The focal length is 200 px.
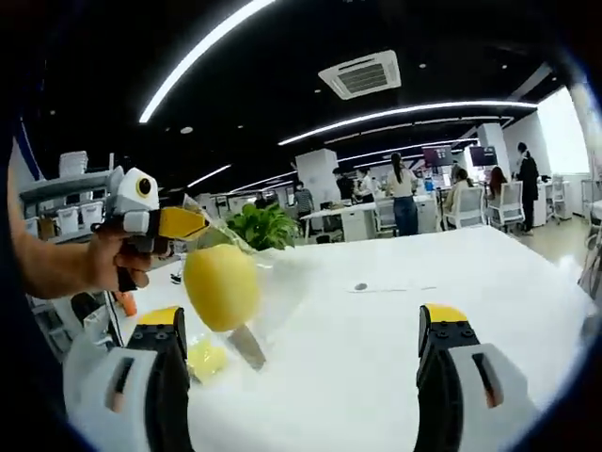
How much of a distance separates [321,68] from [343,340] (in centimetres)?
283.4

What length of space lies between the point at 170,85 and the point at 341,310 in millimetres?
2576

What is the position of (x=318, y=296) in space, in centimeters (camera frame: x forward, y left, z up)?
(58.3, -4.7, -22.9)

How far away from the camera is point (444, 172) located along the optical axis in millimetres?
2657

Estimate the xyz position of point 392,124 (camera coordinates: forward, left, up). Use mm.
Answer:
(4349, -2333, 2535)

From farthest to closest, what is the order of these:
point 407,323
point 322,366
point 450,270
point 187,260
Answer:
1. point 450,270
2. point 407,323
3. point 322,366
4. point 187,260

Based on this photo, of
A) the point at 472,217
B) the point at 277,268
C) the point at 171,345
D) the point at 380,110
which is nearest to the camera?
the point at 171,345

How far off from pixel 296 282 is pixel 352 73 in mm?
2407

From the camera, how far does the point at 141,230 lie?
148 mm

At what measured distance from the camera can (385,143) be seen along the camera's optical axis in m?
5.368

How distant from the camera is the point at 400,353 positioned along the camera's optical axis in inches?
10.40

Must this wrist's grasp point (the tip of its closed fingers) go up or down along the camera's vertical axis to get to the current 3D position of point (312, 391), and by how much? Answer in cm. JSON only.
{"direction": "down", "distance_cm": 21.5}

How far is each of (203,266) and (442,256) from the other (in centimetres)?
77.0

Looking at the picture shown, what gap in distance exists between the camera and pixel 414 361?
23.3cm

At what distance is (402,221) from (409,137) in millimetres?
4033

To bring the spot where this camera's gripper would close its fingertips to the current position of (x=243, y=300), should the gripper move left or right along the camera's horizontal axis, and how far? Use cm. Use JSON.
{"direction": "left", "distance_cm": 5.9}

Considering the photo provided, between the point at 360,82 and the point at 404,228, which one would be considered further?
the point at 404,228

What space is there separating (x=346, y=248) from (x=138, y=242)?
1003 mm

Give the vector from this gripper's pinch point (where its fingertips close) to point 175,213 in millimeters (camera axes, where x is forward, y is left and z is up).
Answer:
(31, 131, 64)

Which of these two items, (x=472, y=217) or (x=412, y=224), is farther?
(x=412, y=224)

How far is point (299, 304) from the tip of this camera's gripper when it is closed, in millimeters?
467

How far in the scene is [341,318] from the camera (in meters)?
0.435

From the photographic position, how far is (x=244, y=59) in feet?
5.343

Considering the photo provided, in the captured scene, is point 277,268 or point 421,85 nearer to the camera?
point 277,268

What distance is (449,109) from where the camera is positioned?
315.4 cm

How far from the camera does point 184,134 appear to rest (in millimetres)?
2890

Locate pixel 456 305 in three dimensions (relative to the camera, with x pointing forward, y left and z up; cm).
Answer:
(32.4, -35.3, -19.2)
